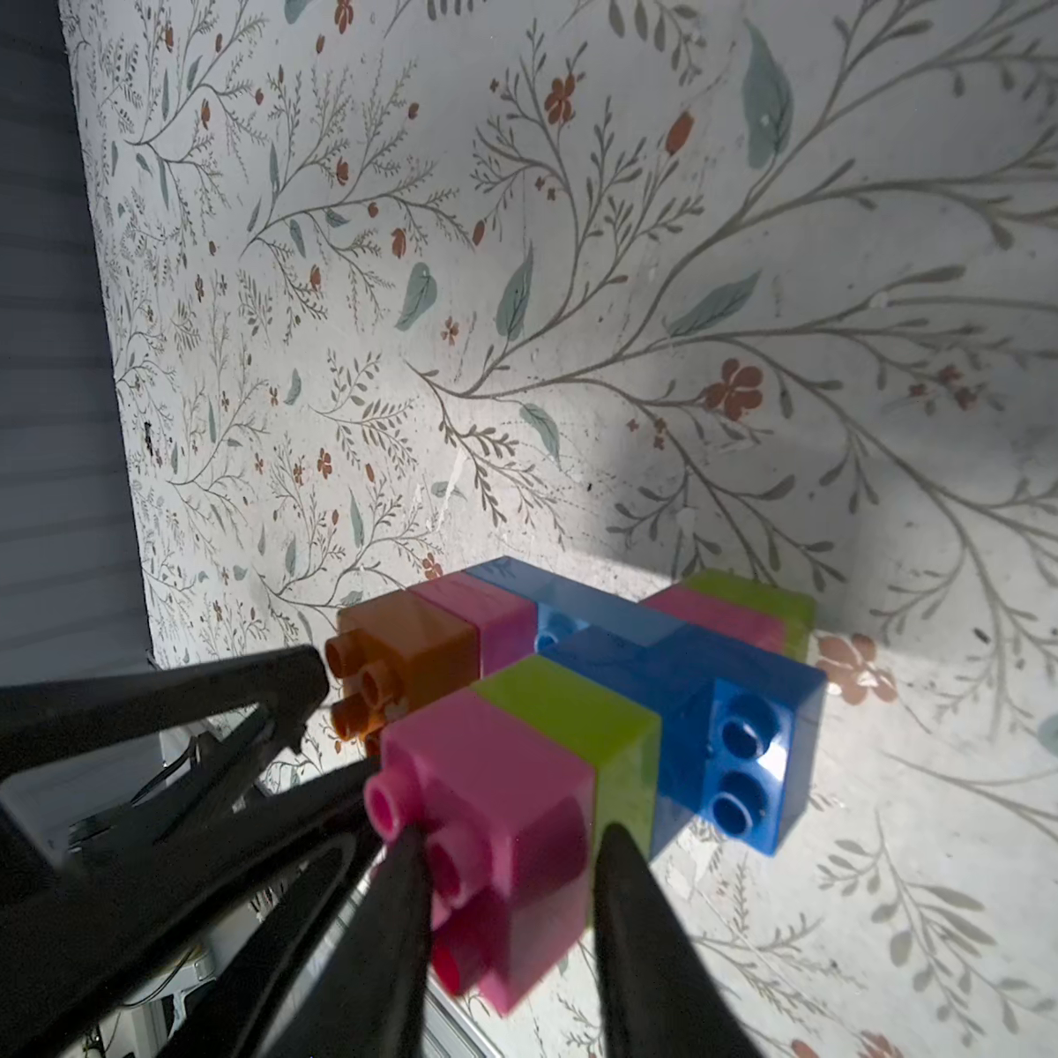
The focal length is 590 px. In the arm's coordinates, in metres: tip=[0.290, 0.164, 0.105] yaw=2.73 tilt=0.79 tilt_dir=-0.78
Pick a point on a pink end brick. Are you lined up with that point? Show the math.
Pink end brick: at (507, 779)
Spot straight below the gripper: (526, 855)
Gap right in the picture: about 0.000 m
Gap up in the picture: about 0.015 m
Picture right, in the arm's axes = (cos(yaw), sin(yaw)) = (cos(2.73), sin(2.73)) = (-0.916, 0.400)
Picture up, in the arm's axes = (-sin(yaw), cos(yaw)) = (-0.400, -0.916)
Move = gap right * picture right + gap up * picture up = 0.000 * (-0.916, 0.400) + 0.015 * (-0.400, -0.916) = (-0.006, -0.014) m
Target = tip + move = (0.290, 0.164) + (-0.006, -0.014) = (0.284, 0.150) m
Distance to move = sqrt((-0.006)^2 + (-0.014)^2) = 0.015 m
Lined up (within 0.02 m)? 0.015 < 0.02, so yes
